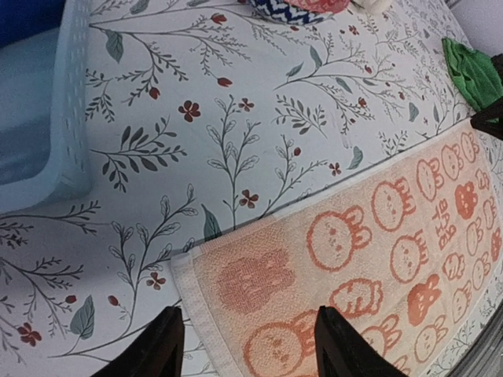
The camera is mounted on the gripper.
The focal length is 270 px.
Operator: Distance, please: fingertips to the blue basket at (41, 141).
Robot: roughly 0.180 m
